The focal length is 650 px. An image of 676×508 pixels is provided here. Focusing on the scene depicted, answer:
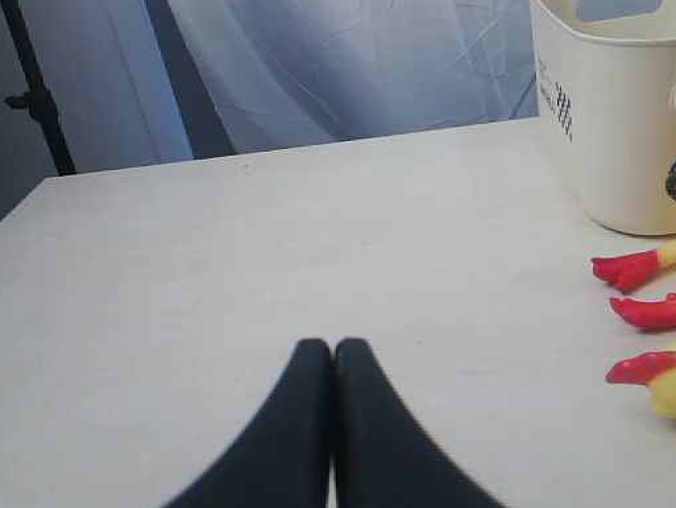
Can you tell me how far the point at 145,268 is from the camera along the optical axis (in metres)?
0.54

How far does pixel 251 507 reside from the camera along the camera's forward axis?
2.71 inches

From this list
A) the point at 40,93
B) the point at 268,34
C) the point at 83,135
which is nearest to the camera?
the point at 40,93

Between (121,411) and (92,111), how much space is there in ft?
2.73

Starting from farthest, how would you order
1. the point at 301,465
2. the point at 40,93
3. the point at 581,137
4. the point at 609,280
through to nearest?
the point at 40,93 > the point at 581,137 > the point at 609,280 > the point at 301,465

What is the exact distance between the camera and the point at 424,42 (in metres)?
0.79

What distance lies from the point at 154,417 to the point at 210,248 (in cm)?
18.4

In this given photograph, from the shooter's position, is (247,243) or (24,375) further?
(247,243)

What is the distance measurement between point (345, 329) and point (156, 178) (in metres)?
0.35

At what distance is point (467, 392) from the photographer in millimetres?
372

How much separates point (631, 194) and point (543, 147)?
173 mm

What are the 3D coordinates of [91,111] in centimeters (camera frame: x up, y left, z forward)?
(24.6, 42.5, 110.5)

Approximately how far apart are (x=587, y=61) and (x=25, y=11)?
917 mm

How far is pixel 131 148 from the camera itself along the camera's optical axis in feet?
3.70

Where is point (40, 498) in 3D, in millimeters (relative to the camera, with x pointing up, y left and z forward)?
(-131, 160, 360)

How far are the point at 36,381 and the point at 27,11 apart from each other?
0.79 metres

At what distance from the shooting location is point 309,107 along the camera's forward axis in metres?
0.91

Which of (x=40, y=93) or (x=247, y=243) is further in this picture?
(x=40, y=93)

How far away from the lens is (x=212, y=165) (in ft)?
2.29

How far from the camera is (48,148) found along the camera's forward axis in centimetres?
80.6

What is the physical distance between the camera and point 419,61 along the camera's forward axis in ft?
2.64

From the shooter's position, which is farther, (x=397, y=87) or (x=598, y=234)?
(x=397, y=87)

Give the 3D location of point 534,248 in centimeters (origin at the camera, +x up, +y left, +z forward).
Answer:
(0.4, -14.2, 47.3)
